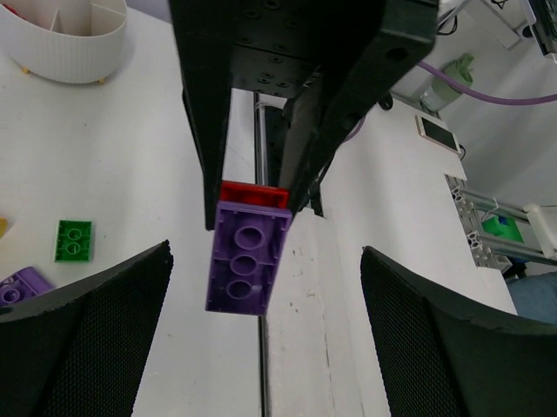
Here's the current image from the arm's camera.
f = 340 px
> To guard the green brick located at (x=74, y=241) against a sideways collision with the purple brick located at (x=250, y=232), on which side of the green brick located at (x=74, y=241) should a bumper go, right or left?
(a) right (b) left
a
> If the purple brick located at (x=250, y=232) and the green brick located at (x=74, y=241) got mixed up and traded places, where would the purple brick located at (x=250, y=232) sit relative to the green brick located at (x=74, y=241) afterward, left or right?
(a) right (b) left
b
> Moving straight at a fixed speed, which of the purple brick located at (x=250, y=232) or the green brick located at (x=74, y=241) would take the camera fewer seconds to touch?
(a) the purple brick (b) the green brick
a
